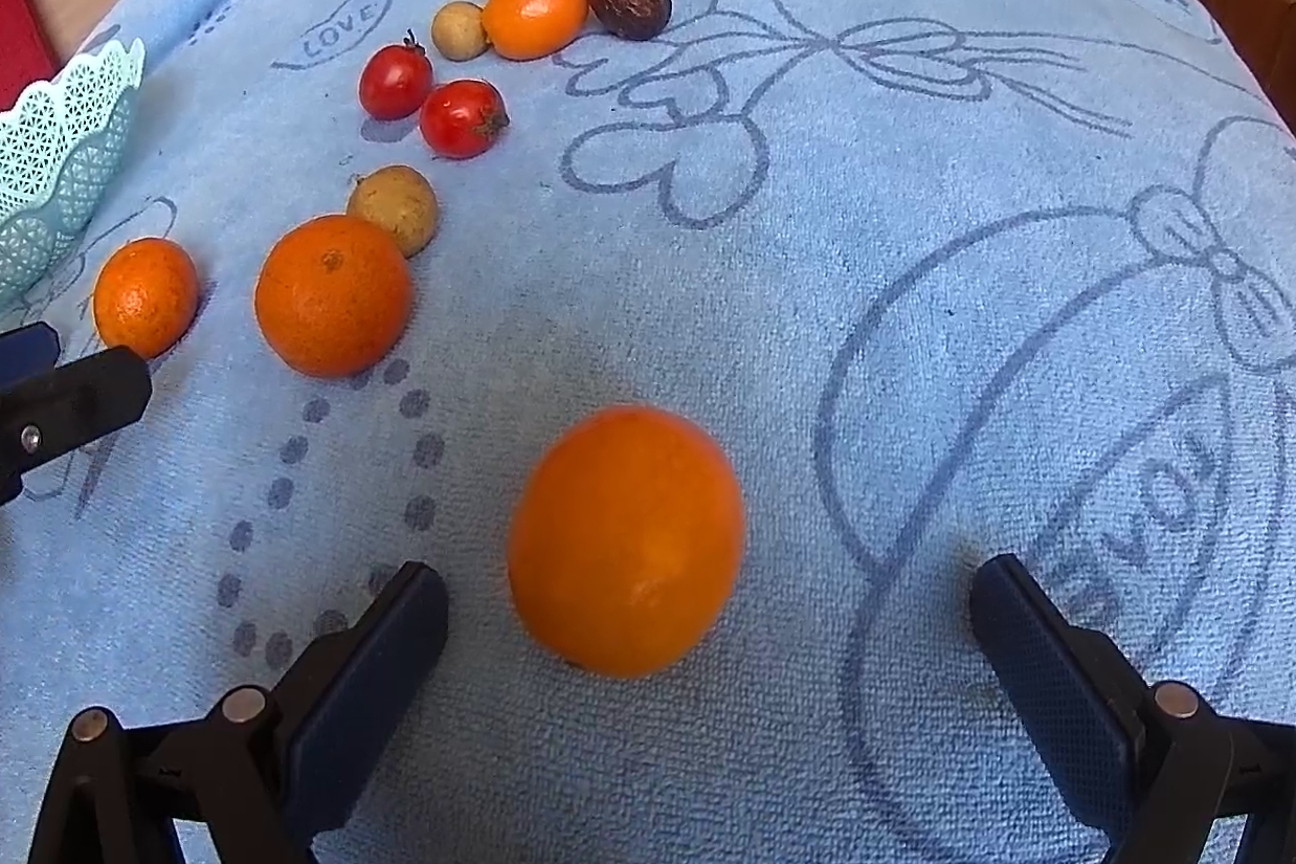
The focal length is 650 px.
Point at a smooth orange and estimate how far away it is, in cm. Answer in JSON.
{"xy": [627, 540], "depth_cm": 8.8}
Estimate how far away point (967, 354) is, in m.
0.139
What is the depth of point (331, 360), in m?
0.129
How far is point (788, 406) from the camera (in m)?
0.133
